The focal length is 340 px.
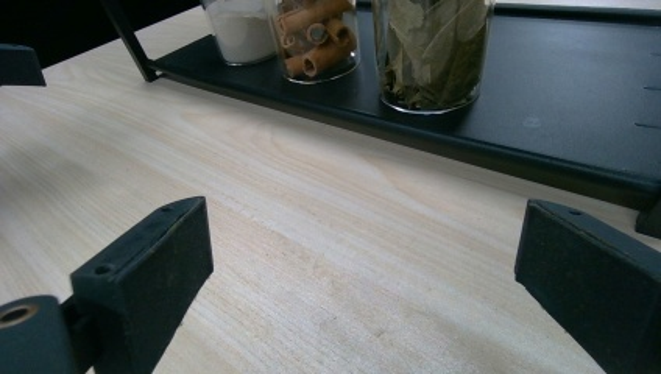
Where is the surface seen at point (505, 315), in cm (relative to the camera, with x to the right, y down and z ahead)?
(6.1, 4.5, 11.8)

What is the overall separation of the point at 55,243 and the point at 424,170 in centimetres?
19.7

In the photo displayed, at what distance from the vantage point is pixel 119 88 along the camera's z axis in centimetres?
32.4

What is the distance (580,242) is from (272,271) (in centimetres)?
10.9

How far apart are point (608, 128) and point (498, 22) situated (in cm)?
15.5

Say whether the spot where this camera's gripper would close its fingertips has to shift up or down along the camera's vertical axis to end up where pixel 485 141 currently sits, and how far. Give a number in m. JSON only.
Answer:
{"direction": "up", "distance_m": 0.029}

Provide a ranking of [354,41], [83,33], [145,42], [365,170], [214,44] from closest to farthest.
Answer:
[365,170], [354,41], [214,44], [145,42], [83,33]

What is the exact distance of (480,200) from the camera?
0.518 feet

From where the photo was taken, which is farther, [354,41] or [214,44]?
[214,44]

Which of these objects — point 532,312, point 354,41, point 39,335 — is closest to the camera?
point 39,335

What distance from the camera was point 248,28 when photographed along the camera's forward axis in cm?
26.3

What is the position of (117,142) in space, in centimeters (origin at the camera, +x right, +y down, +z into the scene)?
(-15.5, -3.3, 24.6)

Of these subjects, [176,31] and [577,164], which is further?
[176,31]

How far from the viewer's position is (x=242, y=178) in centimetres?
19.4

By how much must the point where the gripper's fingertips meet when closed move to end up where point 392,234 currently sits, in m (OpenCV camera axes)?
(0.018, 0.014, 0.038)

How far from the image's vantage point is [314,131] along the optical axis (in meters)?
0.221

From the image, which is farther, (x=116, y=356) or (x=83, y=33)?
(x=83, y=33)

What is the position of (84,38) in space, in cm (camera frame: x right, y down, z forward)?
(-39.7, -24.2, 54.4)

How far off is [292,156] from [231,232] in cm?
6.2

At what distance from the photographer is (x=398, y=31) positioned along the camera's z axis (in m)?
0.170

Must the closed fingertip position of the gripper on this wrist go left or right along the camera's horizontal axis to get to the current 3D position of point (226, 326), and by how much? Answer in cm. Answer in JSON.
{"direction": "left", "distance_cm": 4.8}

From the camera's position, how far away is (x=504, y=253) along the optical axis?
135 millimetres

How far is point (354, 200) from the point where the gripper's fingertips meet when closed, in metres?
0.057

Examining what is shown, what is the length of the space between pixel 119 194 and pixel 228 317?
0.389 feet

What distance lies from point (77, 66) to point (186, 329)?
16.12 inches

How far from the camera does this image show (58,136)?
266mm

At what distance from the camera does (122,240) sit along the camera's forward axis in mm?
69
